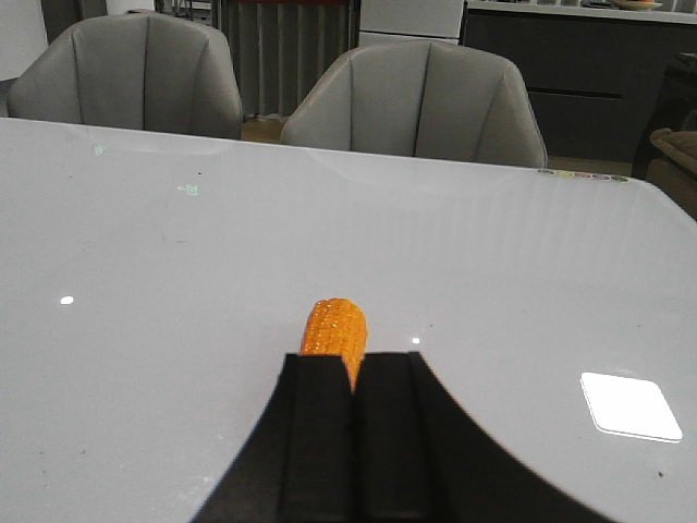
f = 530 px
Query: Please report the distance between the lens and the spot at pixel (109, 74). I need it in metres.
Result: 1.176 m.
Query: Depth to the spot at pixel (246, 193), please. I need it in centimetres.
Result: 69.7 cm.
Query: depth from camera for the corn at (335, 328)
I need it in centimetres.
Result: 36.9 cm.
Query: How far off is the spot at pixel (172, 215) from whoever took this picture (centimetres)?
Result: 62.3 cm.
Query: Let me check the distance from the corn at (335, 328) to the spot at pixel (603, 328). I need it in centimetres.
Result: 24.8 cm.
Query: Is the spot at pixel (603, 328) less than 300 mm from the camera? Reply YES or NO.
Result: NO.
